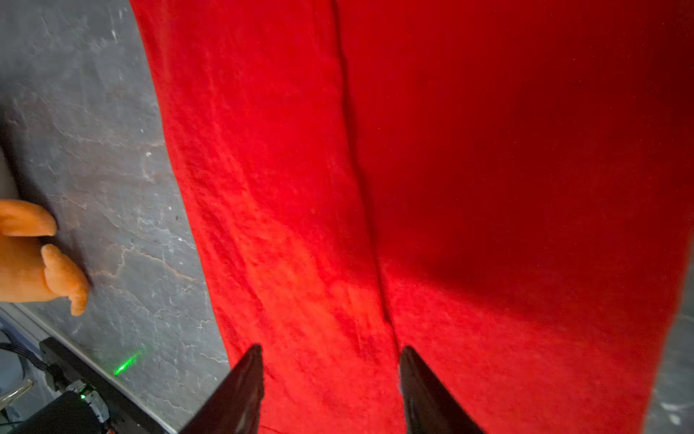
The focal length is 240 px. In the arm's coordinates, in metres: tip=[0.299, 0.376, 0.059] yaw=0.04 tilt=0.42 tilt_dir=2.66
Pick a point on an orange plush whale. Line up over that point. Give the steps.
Orange plush whale: pixel (51, 284)
Spot straight below the gripper: (359, 294)
Offset right in the picture ≈ -0.280 m
Offset up in the picture ≈ -0.039 m, after correcting for the viewing angle (in raw pixels, the point is above the landing spot)
Picture right, in the arm's axes = (cos(yaw), sin(yaw)) = (cos(0.04), sin(0.04)) = (0.999, 0.040)
Picture up, in the arm's axes = (-sin(yaw), cos(yaw)) = (-0.040, 0.999)
Move = offset right × picture right + offset up × picture up = -0.280 × (0.999, 0.040) + (-0.039) × (-0.040, 0.999) = (-0.278, -0.050) m
Goal = tip + move = (0.299, 0.376) + (-0.278, -0.050) = (0.021, 0.326) m
Distance to move = √((-0.278)² + (-0.050)²) = 0.282 m
Already lined up (within 0.02 m)? 0.282 ≥ 0.02, so no
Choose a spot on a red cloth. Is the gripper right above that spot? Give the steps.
Red cloth: pixel (495, 125)
Spot straight below the gripper: (359, 294)
Offset right in the picture ≈ 0.052 m
Offset up in the picture ≈ 0.081 m
Picture right, in the arm's axes = (cos(yaw), sin(yaw)) = (cos(0.04), sin(0.04)) = (0.999, 0.040)
Picture up, in the arm's axes = (-sin(yaw), cos(yaw)) = (-0.040, 0.999)
Move = offset right × picture right + offset up × picture up = 0.052 × (0.999, 0.040) + 0.081 × (-0.040, 0.999) = (0.049, 0.083) m
Goal = tip + move = (0.299, 0.376) + (0.049, 0.083) = (0.348, 0.459) m
Distance to move = √(0.049² + 0.083²) = 0.096 m
Lined up (within 0.02 m)? 0.096 ≥ 0.02, so no
